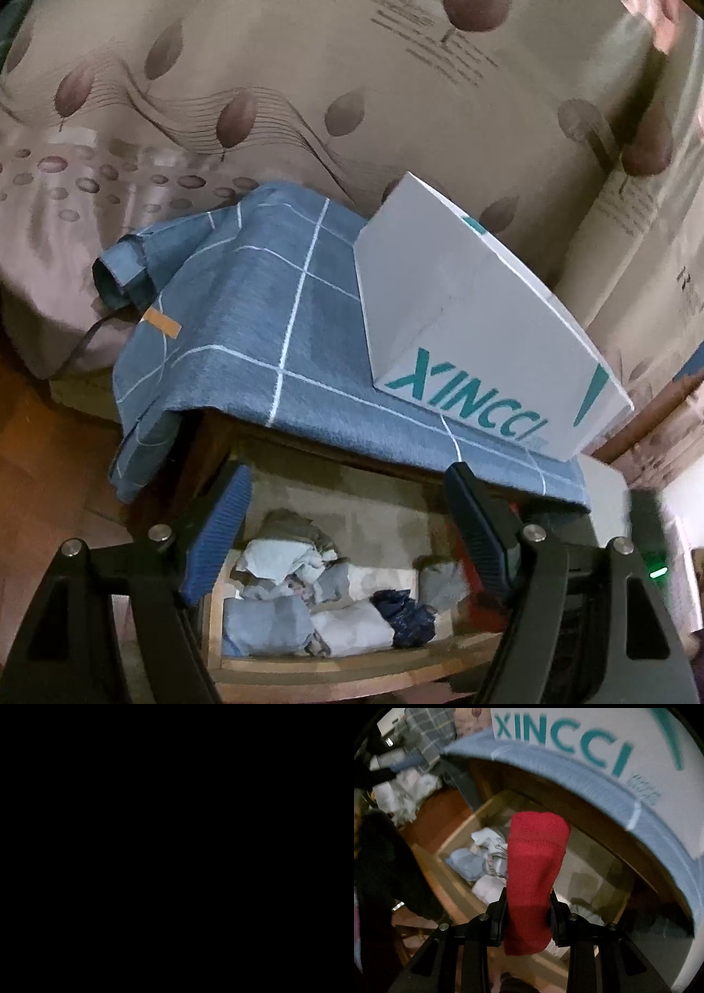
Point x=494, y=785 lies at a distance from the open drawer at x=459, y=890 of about 247 mm.
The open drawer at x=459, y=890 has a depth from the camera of 199 mm.
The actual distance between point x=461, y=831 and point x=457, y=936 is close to 261 mm.
